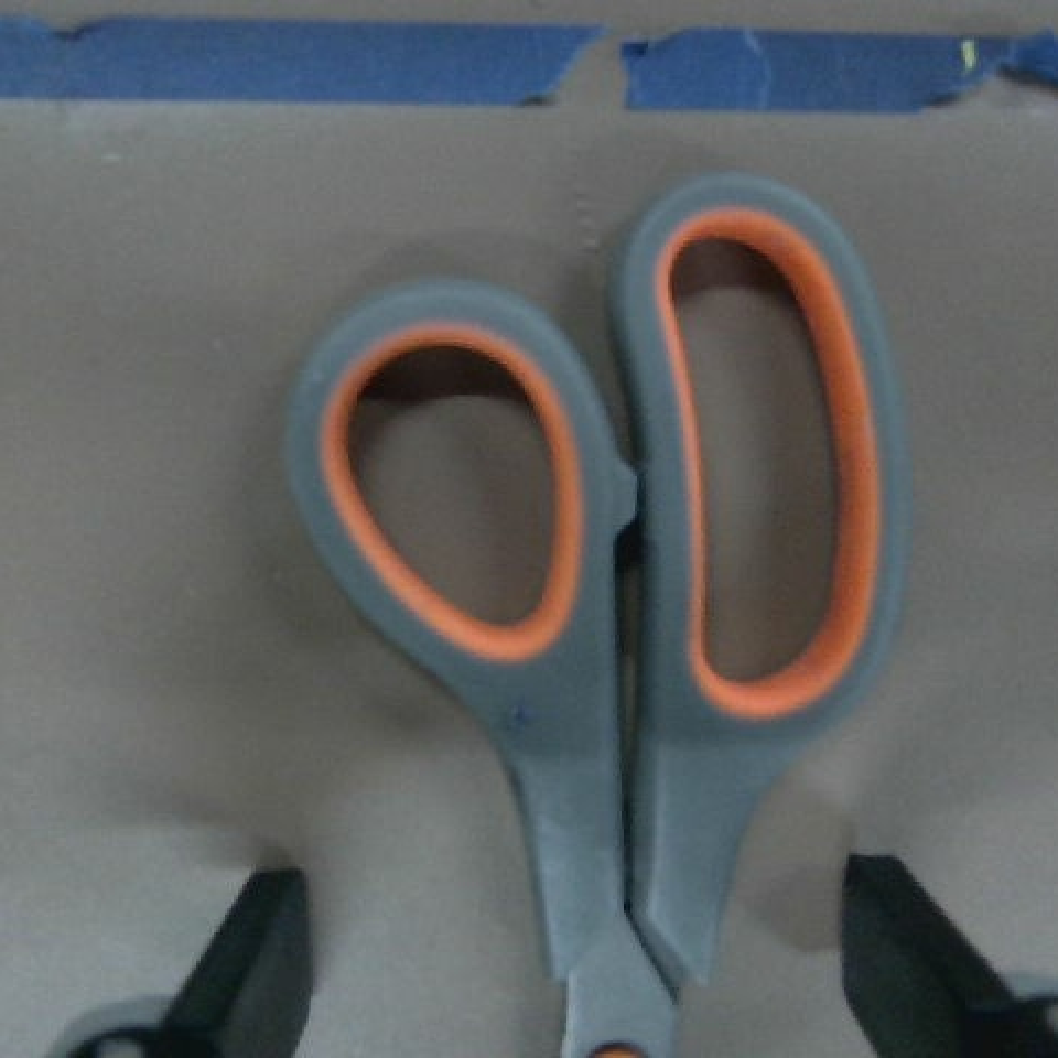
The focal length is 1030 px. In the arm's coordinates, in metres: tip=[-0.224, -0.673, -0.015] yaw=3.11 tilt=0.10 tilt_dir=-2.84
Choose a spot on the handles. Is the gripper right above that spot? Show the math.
Handles: at (583, 838)
Where the gripper would land: (569, 898)
Error right in the image ≈ -0.002 m
Error up in the image ≈ 0.020 m
Image right, in the arm's axes = (cos(yaw), sin(yaw)) = (cos(3.11), sin(3.11)) = (-1.000, 0.032)
Image up, in the arm's axes = (-sin(yaw), cos(yaw)) = (-0.032, -1.000)
Move = error right × image right + error up × image up = -0.002 × (-1.000, 0.032) + 0.020 × (-0.032, -1.000) = (0.001, -0.020) m
New position = tip + move = (-0.224, -0.673) + (0.001, -0.020) = (-0.223, -0.693) m
Distance to move = √(0.001² + (-0.020)²) = 0.02002 m
Lined up (within 0.02 m)? 0.02002 ≥ 0.02, so no
